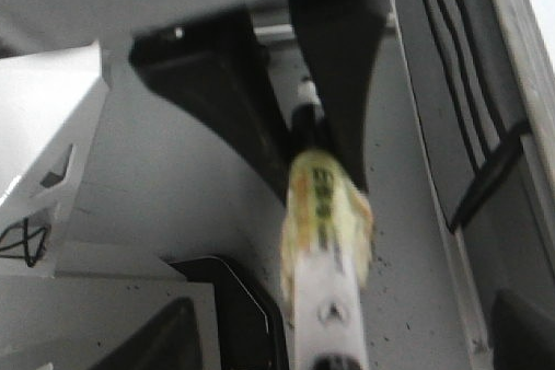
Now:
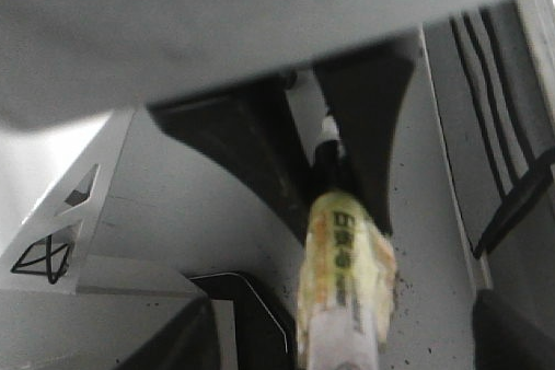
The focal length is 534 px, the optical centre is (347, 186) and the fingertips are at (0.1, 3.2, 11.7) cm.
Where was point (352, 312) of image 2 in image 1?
[333, 256]
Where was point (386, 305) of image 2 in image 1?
[365, 254]
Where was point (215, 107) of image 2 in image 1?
[199, 63]
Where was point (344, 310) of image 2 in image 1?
[326, 254]
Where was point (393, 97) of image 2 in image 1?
[370, 55]
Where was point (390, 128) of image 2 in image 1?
[367, 86]
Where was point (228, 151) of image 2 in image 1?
[210, 107]
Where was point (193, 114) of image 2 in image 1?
[178, 70]
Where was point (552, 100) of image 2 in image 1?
[520, 70]
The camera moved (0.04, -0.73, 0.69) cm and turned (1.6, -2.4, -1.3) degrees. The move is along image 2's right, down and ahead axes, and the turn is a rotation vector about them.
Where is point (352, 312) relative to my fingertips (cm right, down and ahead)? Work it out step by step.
In image 1: (333, 256)
Lens distortion: small
Without the rotation = (333, 256) rotated by (-1.6, 2.4, 1.3) degrees = (354, 271)
Parallax in y = 271 - 312 = -41 px
Pixels from centre = 271 - 186 = 85 px
Depth = (focal length * move down - pixels from centre * move ahead) / parallax = (534 * (-0.73) - 85 * 0.69) / (-41) = (-389.82 - 58.65) / (-41) = -448.47 / (-41) = 10.9 cm
Right of the camera = (x - centre x) * depth / focal length = (352 - 347) * 10.9 / 534 = 0.1 cm
Down from the camera = (y - centre y) * depth / focal length = (312 - 186) * 10.9 / 534 = 2.6 cm
Offset = (right, down, depth) - fingertips = (0.1, 2.6, 10.9) - (0.1, 3.2, 11.7) = (0.0, -0.6, -0.8) cm
If I closed now, would that point be between the fingertips? yes
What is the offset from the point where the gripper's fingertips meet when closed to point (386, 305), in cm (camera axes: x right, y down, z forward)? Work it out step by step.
In image 1: (365, 254)
Lens distortion: small
Without the rotation = (365, 254) rotated by (-1.6, 2.4, 1.3) degrees = (386, 270)
Parallax in y = 270 - 305 = -35 px
Pixels from centre = 270 - 186 = 84 px
Depth = (focal length * move down - pixels from centre * move ahead) / parallax = (534 * (-0.73) - 84 * 0.69) / (-35) = (-389.82 - 57.96) / (-35) = -447.78 / (-35) = 12.8 cm
Right of the camera = (x - centre x) * depth / focal length = (386 - 347) * 12.8 / 534 = 0.9 cm
Down from the camera = (y - centre y) * depth / focal length = (305 - 186) * 12.8 / 534 = 2.9 cm
Offset = (right, down, depth) - fingertips = (0.9, 2.9, 12.8) - (0.1, 3.2, 11.7) = (0.8, -0.3, 1.1) cm
If I closed now, would that point be between the fingertips? maybe
